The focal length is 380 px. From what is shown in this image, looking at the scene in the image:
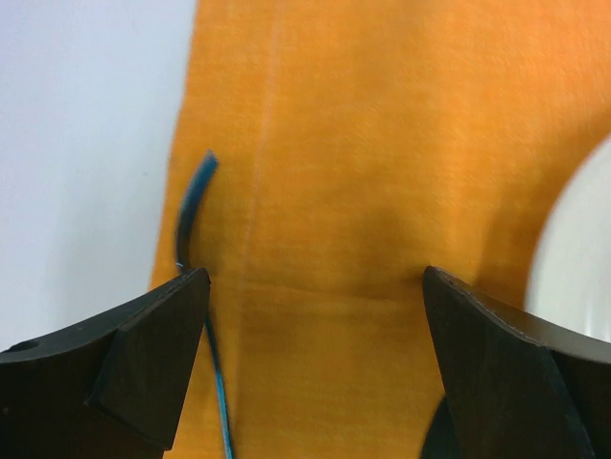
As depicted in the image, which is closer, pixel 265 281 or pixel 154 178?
pixel 265 281

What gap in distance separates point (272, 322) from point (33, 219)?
0.433 ft

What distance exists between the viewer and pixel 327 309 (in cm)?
15.5

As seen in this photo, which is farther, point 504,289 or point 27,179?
point 27,179

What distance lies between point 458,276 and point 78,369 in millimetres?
131

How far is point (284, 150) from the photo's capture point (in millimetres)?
170

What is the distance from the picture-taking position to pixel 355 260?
15.7 cm

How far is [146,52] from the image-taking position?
196mm

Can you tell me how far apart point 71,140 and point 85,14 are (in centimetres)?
7.4

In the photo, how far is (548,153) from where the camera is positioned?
0.503 ft

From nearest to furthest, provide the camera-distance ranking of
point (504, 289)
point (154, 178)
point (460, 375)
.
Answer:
point (460, 375) → point (504, 289) → point (154, 178)

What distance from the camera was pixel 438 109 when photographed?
0.163 metres

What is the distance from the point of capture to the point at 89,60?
200mm

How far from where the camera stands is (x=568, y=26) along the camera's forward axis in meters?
0.161

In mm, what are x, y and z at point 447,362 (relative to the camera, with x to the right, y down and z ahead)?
(46, 43, 121)

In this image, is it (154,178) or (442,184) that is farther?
(154,178)

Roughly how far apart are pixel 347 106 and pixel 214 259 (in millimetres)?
91

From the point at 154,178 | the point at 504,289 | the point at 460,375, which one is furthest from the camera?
the point at 154,178

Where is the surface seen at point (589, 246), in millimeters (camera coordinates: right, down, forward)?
(108, 6, 140)

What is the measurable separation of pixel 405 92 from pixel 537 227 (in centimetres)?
8.0

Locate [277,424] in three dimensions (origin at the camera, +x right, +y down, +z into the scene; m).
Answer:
(-0.011, 0.078, 0.150)

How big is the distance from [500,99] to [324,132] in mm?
78

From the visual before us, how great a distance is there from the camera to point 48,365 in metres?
0.063
